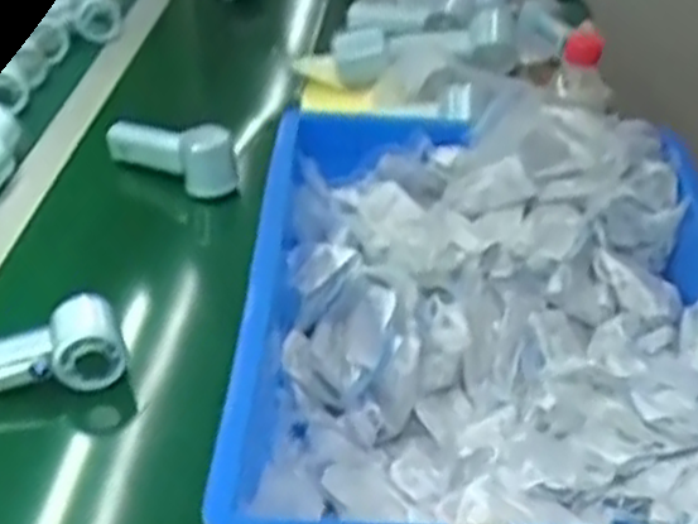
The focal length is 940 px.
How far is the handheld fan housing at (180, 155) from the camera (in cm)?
100.5
